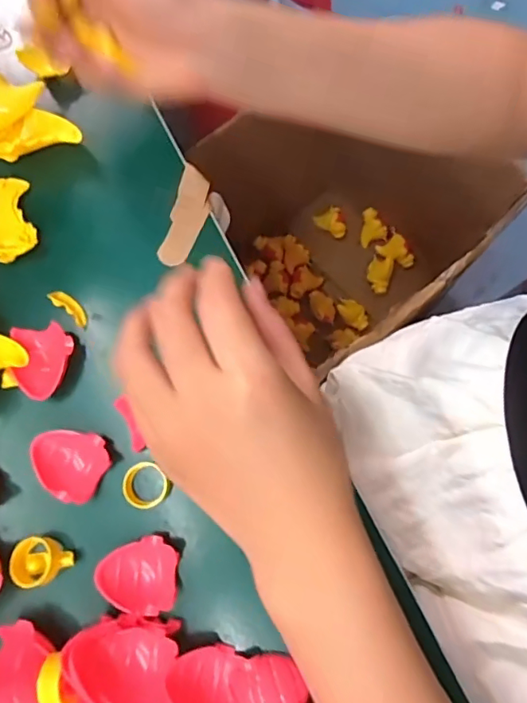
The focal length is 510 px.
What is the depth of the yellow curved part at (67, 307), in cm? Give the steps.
Edge pixels: (48, 293), (87, 326)
True span ~ 3.3 cm
Span in pixels = sqrt((87 - 48)**2 + (326 - 293)**2) = 51 px
Depth = focal length * true span / span in pixels = 510 * 3.3 / 51 = 33.0 cm
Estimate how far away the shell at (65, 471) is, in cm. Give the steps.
Edge pixels: (31, 462), (112, 462)
True span ~ 4.8 cm
Span in pixels = 112 - 31 = 81 px
Depth = focal length * true span / span in pixels = 510 * 4.8 / 81 = 30.2 cm
